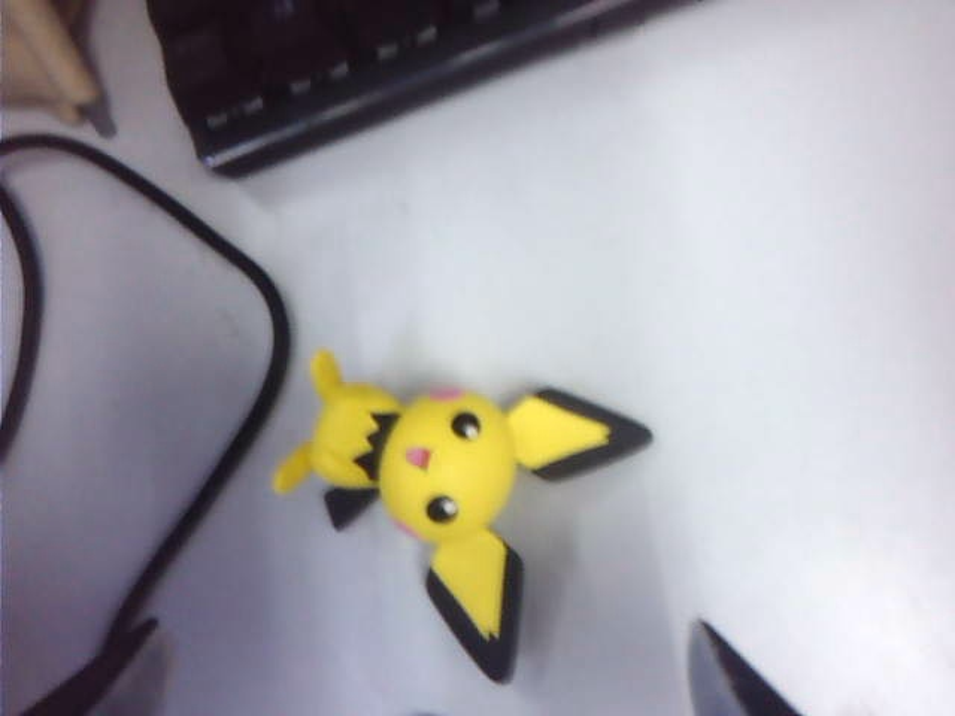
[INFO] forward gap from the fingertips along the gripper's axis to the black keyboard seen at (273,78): 0.112 metres
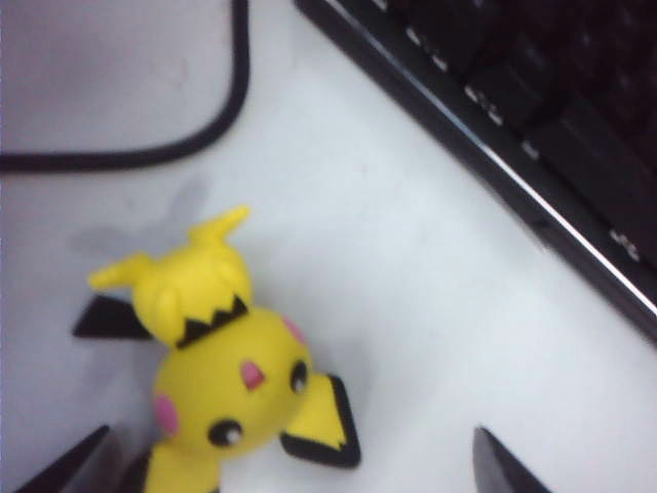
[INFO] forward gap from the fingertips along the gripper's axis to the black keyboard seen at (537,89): 0.073 metres
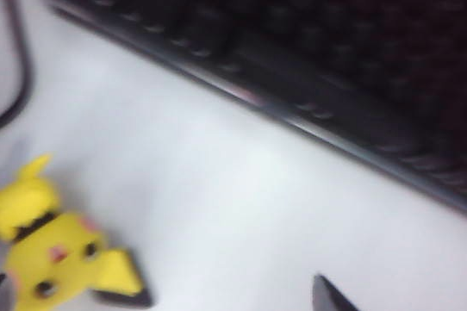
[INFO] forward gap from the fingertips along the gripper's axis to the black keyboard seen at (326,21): 0.128 metres
